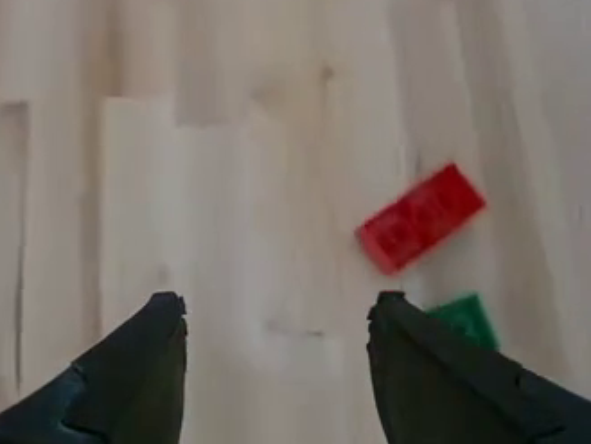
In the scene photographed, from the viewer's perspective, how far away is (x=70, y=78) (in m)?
0.34

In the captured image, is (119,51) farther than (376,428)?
Yes

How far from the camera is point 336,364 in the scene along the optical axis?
12.56 inches

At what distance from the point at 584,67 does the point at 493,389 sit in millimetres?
361

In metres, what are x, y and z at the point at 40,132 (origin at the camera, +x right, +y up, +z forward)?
(-0.150, 0.053, 0.326)

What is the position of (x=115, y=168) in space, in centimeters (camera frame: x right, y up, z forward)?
(-10.4, 3.1, 32.7)

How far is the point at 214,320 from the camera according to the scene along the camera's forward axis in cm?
31.5

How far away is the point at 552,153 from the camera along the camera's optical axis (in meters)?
0.36

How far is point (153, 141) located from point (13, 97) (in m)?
0.09

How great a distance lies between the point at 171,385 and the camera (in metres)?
0.09

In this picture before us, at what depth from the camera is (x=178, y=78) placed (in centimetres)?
34.4

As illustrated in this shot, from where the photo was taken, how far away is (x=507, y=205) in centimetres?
35.1

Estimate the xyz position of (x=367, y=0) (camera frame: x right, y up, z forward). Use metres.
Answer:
(0.044, 0.139, 0.371)

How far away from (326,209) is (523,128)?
0.427 ft

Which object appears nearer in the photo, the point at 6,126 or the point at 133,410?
the point at 133,410

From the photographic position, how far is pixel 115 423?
0.06 meters

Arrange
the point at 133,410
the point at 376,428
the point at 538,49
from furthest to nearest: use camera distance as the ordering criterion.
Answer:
the point at 538,49, the point at 376,428, the point at 133,410

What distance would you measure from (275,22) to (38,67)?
148 mm

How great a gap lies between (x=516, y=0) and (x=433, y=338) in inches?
14.01

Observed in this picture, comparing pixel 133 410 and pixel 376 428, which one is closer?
pixel 133 410

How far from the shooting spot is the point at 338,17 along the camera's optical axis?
0.37 meters

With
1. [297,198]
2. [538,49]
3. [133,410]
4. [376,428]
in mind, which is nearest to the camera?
[133,410]

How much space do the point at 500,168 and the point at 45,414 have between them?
0.33 metres
